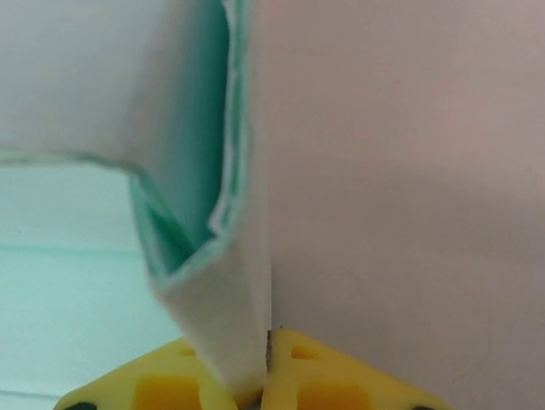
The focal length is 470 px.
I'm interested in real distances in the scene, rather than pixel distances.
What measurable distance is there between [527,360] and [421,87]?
0.262ft

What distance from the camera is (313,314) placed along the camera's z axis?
0.423ft

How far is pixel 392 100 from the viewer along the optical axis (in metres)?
0.14

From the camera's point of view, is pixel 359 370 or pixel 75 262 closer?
pixel 359 370

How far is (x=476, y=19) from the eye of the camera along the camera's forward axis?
148 mm

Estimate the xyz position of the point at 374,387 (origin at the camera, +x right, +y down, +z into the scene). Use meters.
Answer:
(0.015, 0.027, 0.070)

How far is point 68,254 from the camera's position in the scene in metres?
0.14

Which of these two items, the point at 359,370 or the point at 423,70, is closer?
the point at 359,370

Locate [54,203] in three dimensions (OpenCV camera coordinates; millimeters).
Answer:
(-69, -1, 145)

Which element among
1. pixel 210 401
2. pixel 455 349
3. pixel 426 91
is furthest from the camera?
pixel 426 91

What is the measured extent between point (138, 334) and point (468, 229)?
0.316 ft

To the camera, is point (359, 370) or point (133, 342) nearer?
point (359, 370)

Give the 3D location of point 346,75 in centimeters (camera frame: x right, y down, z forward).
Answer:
(2.3, -4.1, 14.8)

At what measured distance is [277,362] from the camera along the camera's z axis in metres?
0.08

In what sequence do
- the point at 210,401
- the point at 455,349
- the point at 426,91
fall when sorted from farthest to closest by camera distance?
1. the point at 426,91
2. the point at 455,349
3. the point at 210,401

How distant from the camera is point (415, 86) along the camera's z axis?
0.473 ft

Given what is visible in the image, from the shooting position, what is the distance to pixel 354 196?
0.14 meters

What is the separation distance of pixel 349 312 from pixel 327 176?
0.04 metres

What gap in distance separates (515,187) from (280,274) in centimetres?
6.9

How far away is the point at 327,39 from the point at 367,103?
2.7 centimetres

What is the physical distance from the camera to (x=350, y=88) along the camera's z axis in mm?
147

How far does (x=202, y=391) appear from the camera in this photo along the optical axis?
70 millimetres

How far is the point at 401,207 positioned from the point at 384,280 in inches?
0.83
